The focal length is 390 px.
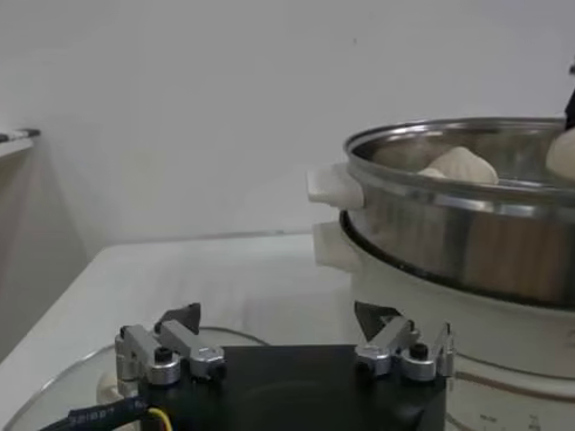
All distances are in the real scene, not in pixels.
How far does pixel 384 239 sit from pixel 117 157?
1.729 feet

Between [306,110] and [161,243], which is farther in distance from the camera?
[161,243]

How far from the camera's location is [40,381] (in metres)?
0.387

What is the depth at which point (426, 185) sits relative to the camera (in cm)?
25.5

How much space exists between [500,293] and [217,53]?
532 millimetres

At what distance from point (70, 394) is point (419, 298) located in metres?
0.345

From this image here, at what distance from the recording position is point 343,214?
0.384 metres

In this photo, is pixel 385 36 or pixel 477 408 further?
pixel 385 36

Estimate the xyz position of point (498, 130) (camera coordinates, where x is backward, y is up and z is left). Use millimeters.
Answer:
(-454, 96, -239)

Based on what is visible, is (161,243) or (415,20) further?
(161,243)

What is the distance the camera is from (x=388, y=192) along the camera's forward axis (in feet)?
0.933

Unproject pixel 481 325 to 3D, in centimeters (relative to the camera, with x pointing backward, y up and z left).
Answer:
(-26.2, -7.2, -12.8)

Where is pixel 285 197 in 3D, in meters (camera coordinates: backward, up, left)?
(-0.696, 0.032, 0.006)

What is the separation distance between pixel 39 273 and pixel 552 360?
805mm

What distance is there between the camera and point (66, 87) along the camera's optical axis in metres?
0.610

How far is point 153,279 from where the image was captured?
576mm

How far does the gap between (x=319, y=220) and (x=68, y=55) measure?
505 mm

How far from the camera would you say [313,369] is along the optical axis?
6.10 inches

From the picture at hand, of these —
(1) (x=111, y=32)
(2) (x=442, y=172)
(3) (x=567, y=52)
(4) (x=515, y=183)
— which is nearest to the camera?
(2) (x=442, y=172)

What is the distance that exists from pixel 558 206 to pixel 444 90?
48.3 centimetres

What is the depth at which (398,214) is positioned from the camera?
0.281m

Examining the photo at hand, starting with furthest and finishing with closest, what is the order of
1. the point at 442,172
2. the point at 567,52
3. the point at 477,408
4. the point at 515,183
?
1. the point at 567,52
2. the point at 515,183
3. the point at 442,172
4. the point at 477,408

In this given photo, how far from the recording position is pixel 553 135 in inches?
17.07
